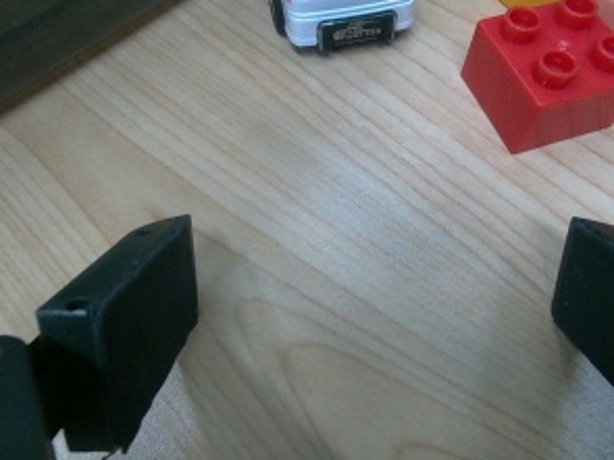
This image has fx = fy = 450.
Seen from the camera, of the spot at (227, 32) and the red brick near (558, 71) the further one is the spot at (227, 32).
From where the picture was taken, the small white toy car near (342, 5) is about 12.5 cm away.
For the spot at (90, 259) versus the spot at (132, 354), the deeper object is the spot at (90, 259).
Given the spot at (602, 446) and the spot at (506, 157), the farther one from the lens is the spot at (506, 157).
The z-distance from the camera to the spot at (317, 13) is 12.6 cm.
The camera sees the spot at (32, 346) at a depth of 6.3 cm.
